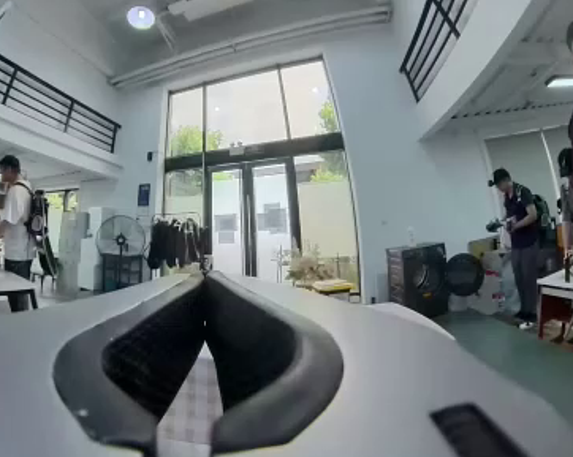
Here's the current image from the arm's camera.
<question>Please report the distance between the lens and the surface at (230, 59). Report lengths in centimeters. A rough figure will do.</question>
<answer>378 cm</answer>
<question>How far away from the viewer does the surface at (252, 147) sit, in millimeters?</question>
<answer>3970 mm</answer>
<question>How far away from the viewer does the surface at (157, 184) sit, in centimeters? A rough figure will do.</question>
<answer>392 cm</answer>
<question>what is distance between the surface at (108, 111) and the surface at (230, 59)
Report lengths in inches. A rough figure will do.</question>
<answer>113 in</answer>
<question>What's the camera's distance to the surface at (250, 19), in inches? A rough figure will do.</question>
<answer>139 in</answer>
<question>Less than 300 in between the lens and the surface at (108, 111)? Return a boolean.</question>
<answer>true</answer>
